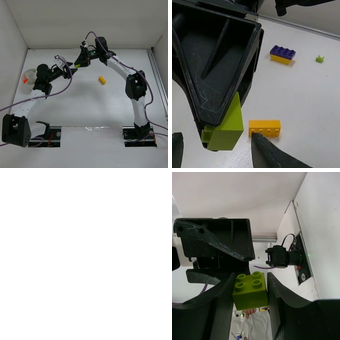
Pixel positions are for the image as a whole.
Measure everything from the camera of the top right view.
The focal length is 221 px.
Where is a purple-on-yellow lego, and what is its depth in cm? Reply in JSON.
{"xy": [282, 54], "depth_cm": 59.7}
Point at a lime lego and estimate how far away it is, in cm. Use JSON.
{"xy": [225, 127], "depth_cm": 14.2}
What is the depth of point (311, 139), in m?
0.450
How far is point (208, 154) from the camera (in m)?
0.441
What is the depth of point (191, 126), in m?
0.489
